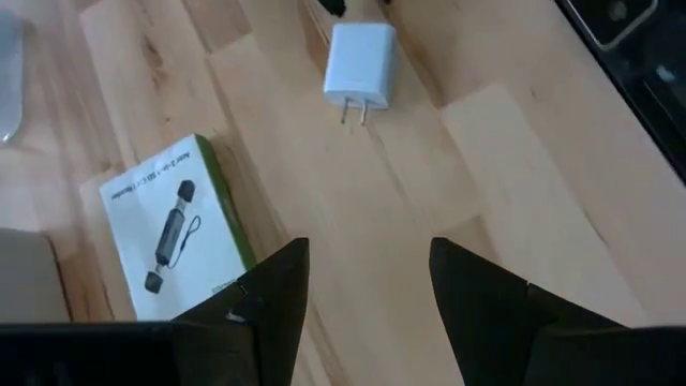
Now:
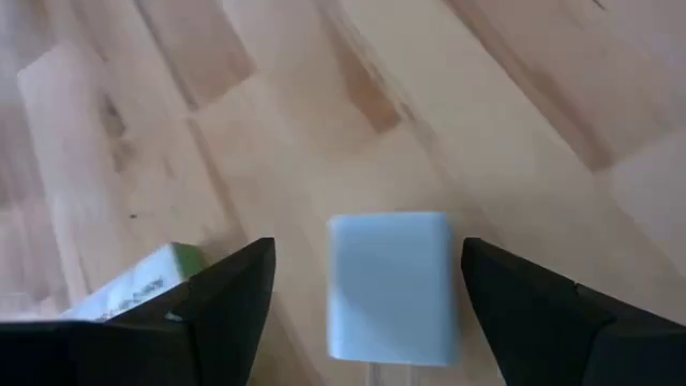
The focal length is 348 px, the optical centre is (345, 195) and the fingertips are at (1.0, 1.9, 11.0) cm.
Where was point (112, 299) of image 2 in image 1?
[157, 164]
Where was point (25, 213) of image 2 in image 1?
[91, 112]
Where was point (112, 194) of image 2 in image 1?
[152, 104]
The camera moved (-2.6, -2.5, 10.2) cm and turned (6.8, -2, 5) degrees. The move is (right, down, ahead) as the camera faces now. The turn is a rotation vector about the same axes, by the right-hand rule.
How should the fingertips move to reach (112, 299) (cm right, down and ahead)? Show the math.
In image 1: (157, 164)
Lens distortion: small
With the camera's turn undone = (157, 164) rotated by (-6.8, 2, -5) degrees = (172, 221)
Disparity in y = 221 - 299 = -78 px
Pixels from centre = 221 - 195 = 26 px
Depth = (focal length × move down - pixels from centre × move ahead) / disparity = (348 × (-2.5) - 26 × 10.2) / (-78) = (-870 - 265.2) / (-78) = -1135.2 / (-78) = 14.6 cm
Right of the camera = (x - centre x) × depth / focal length = (112 - 345) × 14.6 / 348 = -9.8 cm
Down from the camera = (y - centre y) × depth / focal length = (299 - 195) × 14.6 / 348 = 4.4 cm
Offset = (right, down, depth) - fingertips = (-9.8, 4.4, 14.6) - (1.0, 1.9, 11.0) = (-10.8, 2.5, 3.6) cm
Between the fingers? no
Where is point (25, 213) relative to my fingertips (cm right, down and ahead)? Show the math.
In image 1: (91, 112)
Lens distortion: small
With the camera's turn undone = (91, 112) rotated by (-6.8, 2, -5) degrees = (109, 177)
Disparity in x = 109 - 25 = 84 px
Pixels from centre = 109 - 345 = -236 px
Depth = (focal length × move right - pixels from centre × move ahead) / disparity = (348 × (-2.6) - (-236) × 10.2) / 84 = (-904.8 - (-2407.2)) / 84 = 1502.4 / 84 = 17.9 cm
Right of the camera ≈ -16.7 cm
Down from the camera ≈ 0.9 cm
Offset = (right, down, depth) - fingertips = (-16.7, 0.9, 17.9) - (1.0, 1.9, 11.0) = (-17.7, -1.0, 6.9) cm
Between the fingers? no
